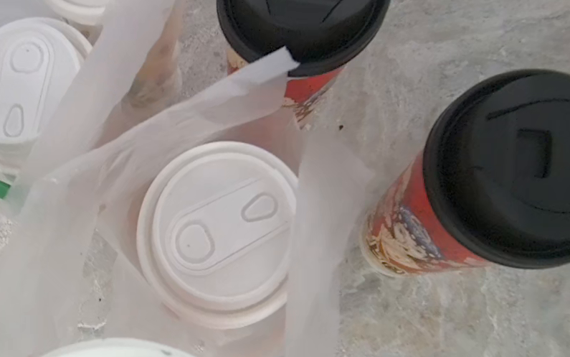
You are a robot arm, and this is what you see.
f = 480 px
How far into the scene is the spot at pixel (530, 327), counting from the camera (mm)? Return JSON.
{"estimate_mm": 438}
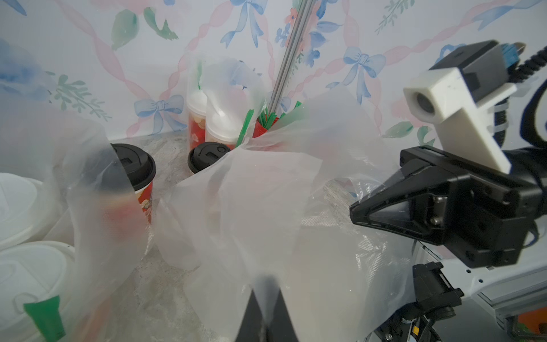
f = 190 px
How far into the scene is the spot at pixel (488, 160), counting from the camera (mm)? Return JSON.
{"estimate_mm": 146}
